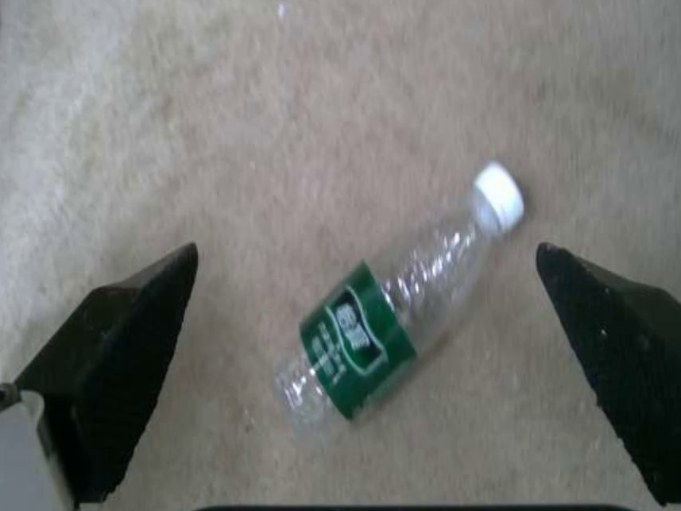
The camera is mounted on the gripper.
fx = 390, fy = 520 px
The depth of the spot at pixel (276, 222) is 32 centimetres.
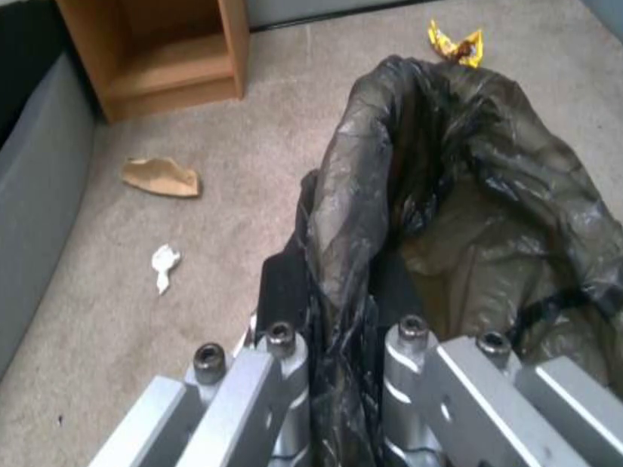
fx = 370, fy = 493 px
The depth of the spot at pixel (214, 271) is 71 centimetres.
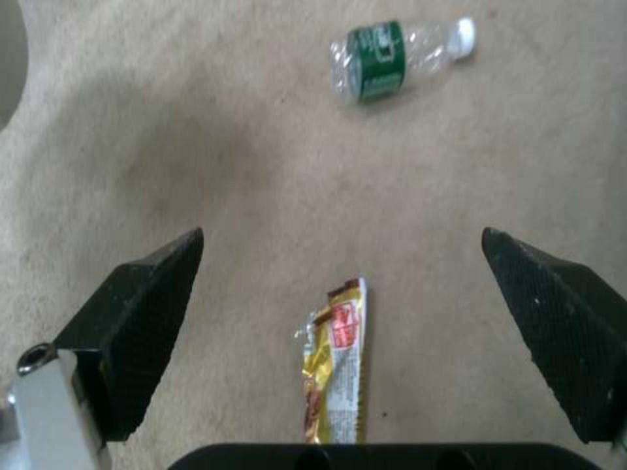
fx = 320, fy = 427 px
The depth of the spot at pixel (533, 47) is 38 centimetres.
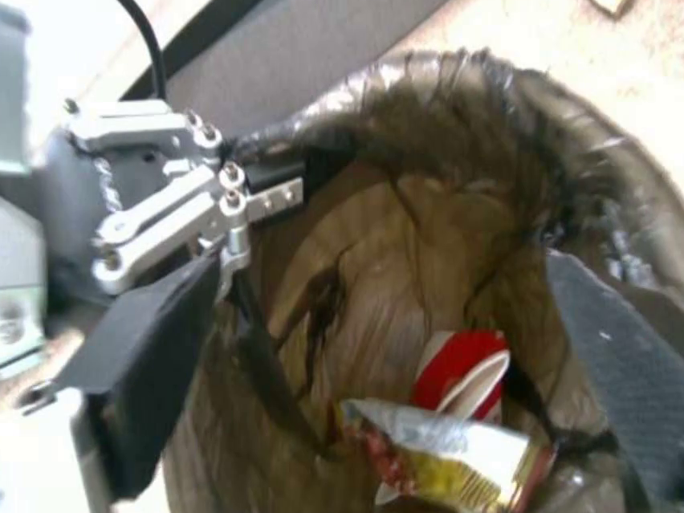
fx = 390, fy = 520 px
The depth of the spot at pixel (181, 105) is 75 centimetres.
